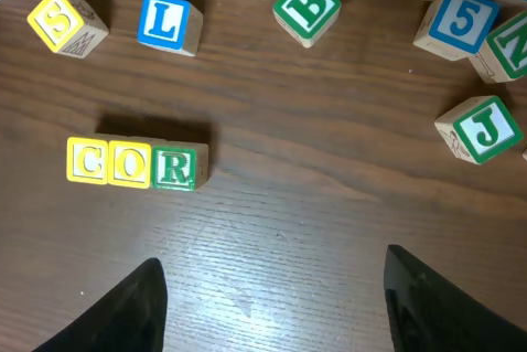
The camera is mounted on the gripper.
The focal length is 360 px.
> Treated as a south-up map, would the yellow block at (55, 21) lie to the south of the yellow-faced cube at (129, 164)?
Yes
> In which direction, left or right, would the yellow-faced cube at (129, 164) travel across the frame if it were taken away from the middle?
Left
> Where should a highlight box go to cover the yellow block at (55, 21), left or right?
Left
> Which side edge of the image, right or left, would the yellow block at (55, 21) reach first if pushed sideways along the shortest route out?
Left
